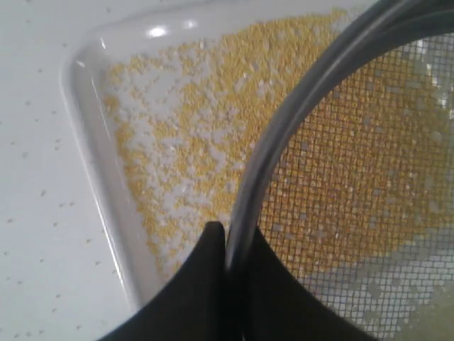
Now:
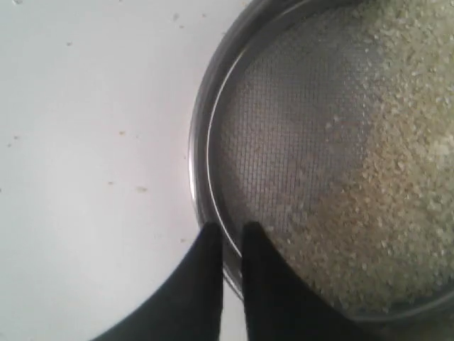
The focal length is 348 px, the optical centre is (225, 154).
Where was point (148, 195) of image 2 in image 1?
out of view
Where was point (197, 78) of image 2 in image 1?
out of view
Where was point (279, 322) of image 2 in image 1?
on the gripper
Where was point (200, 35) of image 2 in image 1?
out of view
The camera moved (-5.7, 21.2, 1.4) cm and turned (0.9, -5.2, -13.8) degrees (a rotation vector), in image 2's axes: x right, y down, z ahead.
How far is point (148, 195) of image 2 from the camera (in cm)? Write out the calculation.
In image 1: out of view, so can't triangulate
Depth ≈ 20.2 cm
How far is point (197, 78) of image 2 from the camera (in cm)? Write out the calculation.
In image 1: out of view, so can't triangulate
Depth ≈ 20.5 cm
